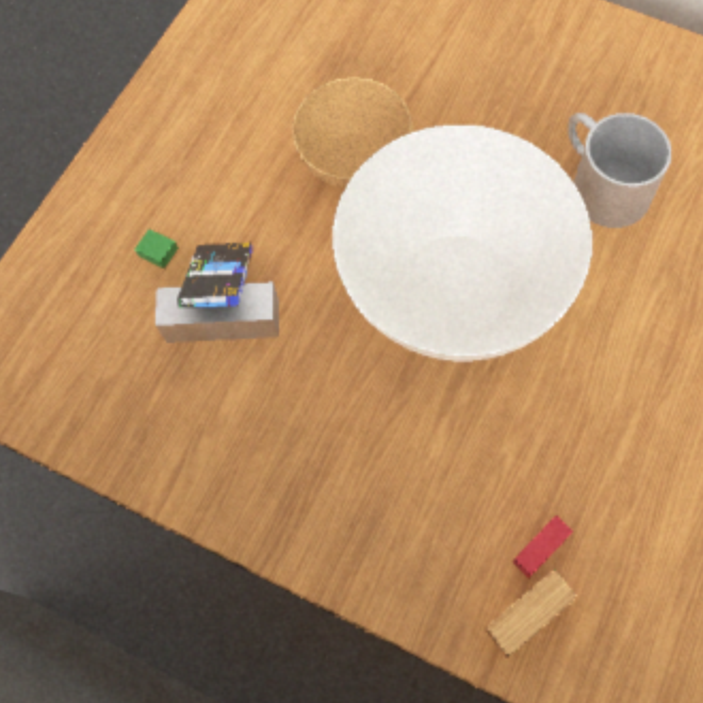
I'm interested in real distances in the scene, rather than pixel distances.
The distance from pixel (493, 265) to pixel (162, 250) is 35.4 centimetres.
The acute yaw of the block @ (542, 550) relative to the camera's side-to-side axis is 43 deg.
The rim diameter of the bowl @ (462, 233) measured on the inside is 24.4 centimetres.
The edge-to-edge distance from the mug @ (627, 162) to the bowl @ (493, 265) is 4.4 centimetres.
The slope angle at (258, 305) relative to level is 0 deg.
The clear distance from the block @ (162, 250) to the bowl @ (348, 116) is 16.1 centimetres.
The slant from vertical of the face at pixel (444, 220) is 42 deg.
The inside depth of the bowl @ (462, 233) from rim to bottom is 11.7 centimetres.
